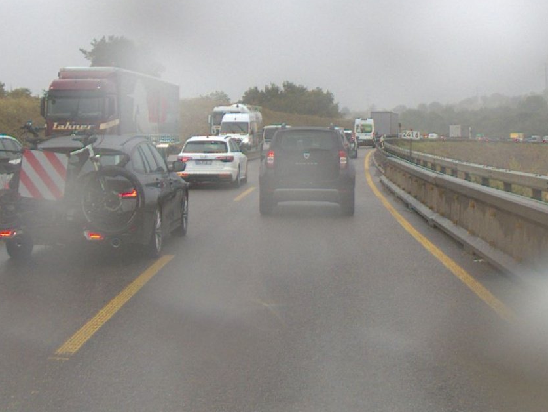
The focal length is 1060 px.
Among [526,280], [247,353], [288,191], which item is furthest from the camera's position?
[288,191]

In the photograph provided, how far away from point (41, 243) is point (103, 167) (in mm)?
970

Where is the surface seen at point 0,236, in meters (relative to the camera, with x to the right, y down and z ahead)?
(-2.80, 0.29, 10.96)

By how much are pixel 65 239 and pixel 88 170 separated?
712mm

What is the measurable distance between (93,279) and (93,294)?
149 mm

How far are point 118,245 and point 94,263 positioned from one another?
37 centimetres

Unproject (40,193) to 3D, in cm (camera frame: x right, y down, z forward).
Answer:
(-241, -13, 1100)

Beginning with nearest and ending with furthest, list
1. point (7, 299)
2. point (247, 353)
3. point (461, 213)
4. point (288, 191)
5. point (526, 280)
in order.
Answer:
1. point (247, 353)
2. point (526, 280)
3. point (7, 299)
4. point (461, 213)
5. point (288, 191)

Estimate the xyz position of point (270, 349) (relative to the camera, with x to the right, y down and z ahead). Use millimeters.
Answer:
(-28, 951, 7489)

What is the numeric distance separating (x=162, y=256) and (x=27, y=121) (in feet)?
211

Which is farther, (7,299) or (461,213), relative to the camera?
(461,213)

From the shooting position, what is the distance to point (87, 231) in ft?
36.2

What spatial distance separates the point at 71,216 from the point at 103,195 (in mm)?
382

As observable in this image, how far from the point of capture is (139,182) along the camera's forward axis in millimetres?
11111

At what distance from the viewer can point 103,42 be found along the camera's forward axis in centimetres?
1101

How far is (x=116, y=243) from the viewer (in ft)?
36.5

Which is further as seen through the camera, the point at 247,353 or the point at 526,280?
the point at 526,280

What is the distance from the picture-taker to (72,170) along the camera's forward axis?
1103cm

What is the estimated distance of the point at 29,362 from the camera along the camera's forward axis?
23.5ft

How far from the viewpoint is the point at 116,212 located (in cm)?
1110

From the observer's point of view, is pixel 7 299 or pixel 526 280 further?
pixel 7 299

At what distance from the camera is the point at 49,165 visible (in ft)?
36.1

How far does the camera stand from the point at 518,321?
336 inches
